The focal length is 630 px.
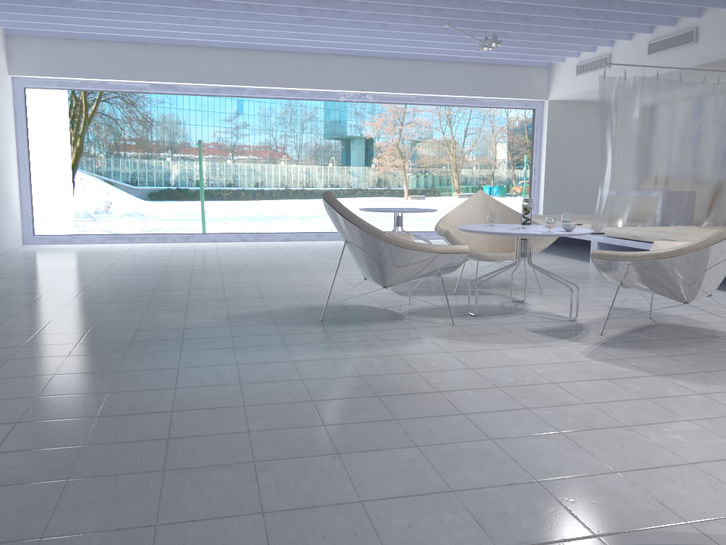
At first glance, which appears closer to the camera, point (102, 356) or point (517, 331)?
point (102, 356)

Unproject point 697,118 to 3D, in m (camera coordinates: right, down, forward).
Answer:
(3.42, -1.57, 6.42)

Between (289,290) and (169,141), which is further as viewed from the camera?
(169,141)

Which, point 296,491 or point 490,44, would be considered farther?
point 490,44

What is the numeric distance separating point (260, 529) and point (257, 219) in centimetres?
877

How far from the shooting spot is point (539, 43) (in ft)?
25.3

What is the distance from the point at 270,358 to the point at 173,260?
3879mm

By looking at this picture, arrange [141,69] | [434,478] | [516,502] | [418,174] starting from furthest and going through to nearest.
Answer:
[418,174] > [141,69] > [434,478] > [516,502]

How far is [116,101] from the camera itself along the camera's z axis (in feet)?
30.4

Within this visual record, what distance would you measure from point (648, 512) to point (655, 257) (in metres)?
1.79

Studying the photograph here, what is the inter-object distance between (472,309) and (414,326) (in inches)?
25.6

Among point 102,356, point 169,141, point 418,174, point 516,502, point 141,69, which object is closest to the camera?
point 516,502

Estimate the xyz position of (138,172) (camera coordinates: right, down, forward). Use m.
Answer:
(-3.39, -1.51, 9.49)

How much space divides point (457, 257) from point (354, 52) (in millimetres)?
5537

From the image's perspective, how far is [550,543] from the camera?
1.43 m

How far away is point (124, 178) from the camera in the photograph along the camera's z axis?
31.0 ft

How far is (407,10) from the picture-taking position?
6224mm

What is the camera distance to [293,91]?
8.28 metres

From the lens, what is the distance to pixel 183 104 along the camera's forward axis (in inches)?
375

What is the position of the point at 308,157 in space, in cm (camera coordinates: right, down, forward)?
(-87, -185, 1008)

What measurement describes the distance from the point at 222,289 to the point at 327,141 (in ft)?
19.1

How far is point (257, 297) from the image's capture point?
4411 mm

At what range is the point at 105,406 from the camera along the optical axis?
227 centimetres
